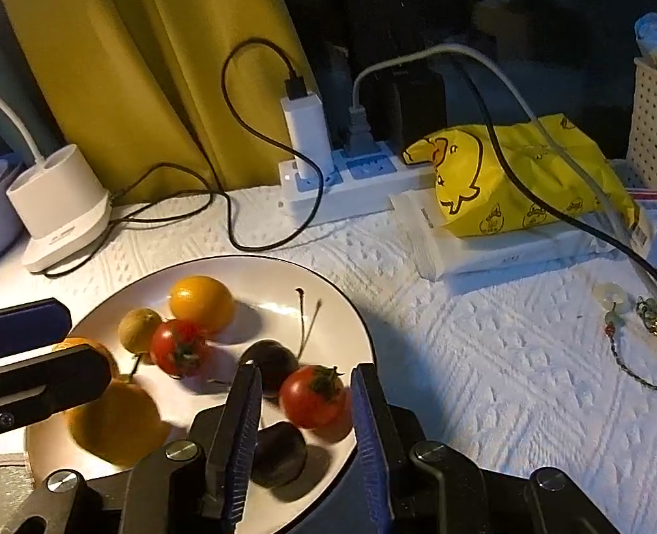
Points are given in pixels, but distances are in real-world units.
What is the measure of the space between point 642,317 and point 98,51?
1.418 feet

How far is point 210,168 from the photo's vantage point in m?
0.37

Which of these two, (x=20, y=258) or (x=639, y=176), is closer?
(x=639, y=176)

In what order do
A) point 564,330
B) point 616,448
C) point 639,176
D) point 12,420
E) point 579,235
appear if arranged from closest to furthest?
point 12,420, point 616,448, point 564,330, point 579,235, point 639,176

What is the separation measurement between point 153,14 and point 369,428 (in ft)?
1.07

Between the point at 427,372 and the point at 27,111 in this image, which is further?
the point at 27,111

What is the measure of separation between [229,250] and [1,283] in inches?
9.82

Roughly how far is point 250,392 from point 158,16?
0.982 feet

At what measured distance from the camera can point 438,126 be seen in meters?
0.28

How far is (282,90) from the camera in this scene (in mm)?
293

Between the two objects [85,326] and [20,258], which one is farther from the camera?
[20,258]

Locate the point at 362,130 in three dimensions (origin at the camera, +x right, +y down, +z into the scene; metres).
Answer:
(0.028, -0.110, 0.311)

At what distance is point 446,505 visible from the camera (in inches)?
2.47

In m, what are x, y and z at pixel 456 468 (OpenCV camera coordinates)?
(0.027, 0.041, 0.073)

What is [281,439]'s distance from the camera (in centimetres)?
14.1

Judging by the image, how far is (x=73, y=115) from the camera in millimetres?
310

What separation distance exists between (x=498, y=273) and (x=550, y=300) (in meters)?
0.04

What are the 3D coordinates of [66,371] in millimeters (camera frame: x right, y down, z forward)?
(-78, 31, 98)

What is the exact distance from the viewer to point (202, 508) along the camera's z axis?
0.07 meters

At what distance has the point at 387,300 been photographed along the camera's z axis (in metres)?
0.23

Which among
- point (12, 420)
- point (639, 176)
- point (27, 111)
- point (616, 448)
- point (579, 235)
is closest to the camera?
point (12, 420)

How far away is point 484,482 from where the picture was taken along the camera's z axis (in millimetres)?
68

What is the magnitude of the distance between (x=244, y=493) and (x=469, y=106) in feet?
0.97
